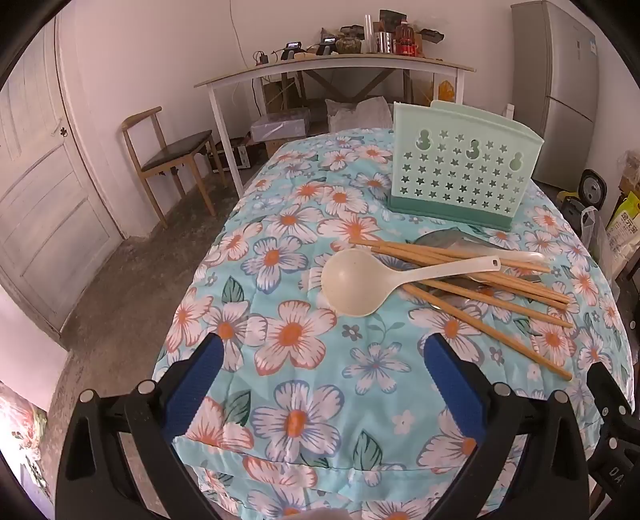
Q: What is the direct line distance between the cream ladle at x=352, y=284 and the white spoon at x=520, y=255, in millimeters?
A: 199 millimetres
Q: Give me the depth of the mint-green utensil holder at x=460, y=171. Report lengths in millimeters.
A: 232 millimetres
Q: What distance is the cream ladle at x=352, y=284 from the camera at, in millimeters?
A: 200 millimetres
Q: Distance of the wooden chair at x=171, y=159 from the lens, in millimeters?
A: 948 millimetres
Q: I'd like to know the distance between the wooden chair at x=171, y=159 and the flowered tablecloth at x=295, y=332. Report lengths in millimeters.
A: 1182 millimetres
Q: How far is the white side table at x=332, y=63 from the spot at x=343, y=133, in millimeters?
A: 558 millimetres
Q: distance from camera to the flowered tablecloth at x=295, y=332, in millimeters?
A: 193 millimetres
